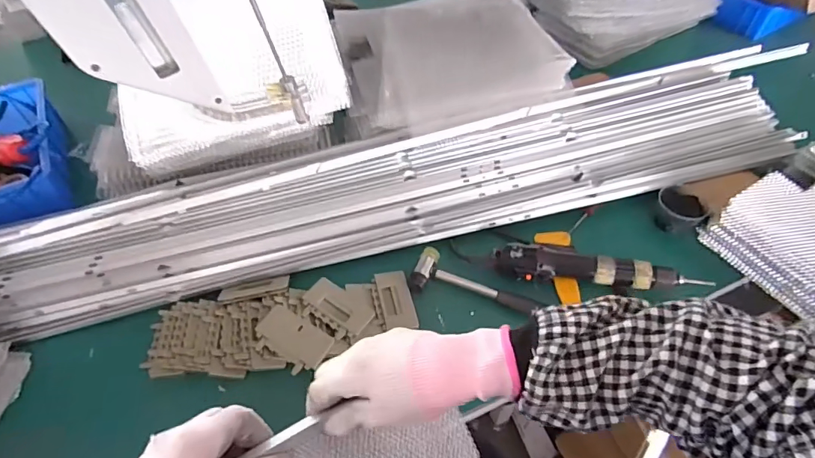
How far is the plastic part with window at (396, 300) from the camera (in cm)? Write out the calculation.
Edge pixels: (389, 272), (403, 327)
Actual span across the view ≈ 7.4 cm
Apparent span = √((403 − 389)² + (327 − 272)²) = 57 px
Focal length ≈ 450 px
Depth = focal length × actual span ÷ apparent span = 450 × 7.4 ÷ 57 = 58.4 cm
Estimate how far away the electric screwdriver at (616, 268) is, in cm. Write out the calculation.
Edge pixels: (492, 263), (714, 282)
Actual span across the view ≈ 29.0 cm
Apparent span = √((714 − 492)² + (282 − 263)²) = 223 px
Depth = focal length × actual span ÷ apparent span = 450 × 29.0 ÷ 223 = 58.5 cm
